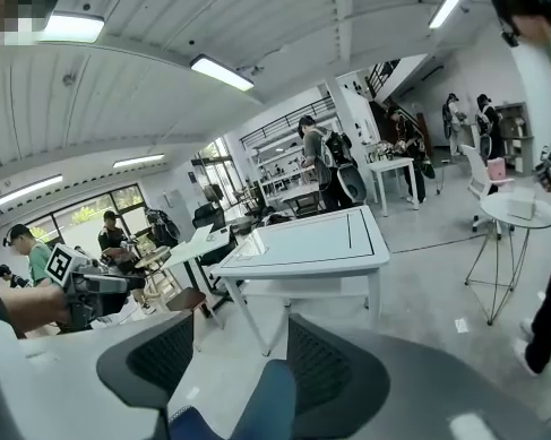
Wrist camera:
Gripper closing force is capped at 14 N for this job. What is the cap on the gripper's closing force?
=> The gripper's closing force is capped at 14 N.
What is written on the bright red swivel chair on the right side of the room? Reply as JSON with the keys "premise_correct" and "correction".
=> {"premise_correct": false, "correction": "The swivel chair on the right is white, not bright red."}
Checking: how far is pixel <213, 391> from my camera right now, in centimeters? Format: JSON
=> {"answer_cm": 78.0}
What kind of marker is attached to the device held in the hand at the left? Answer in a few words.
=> A black-and-white square marker.
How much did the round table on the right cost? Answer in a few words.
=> Can't tell from a photo.
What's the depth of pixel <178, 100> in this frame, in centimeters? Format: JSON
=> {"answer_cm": 215.4}
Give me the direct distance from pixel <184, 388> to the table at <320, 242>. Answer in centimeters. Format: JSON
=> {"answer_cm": 140.9}
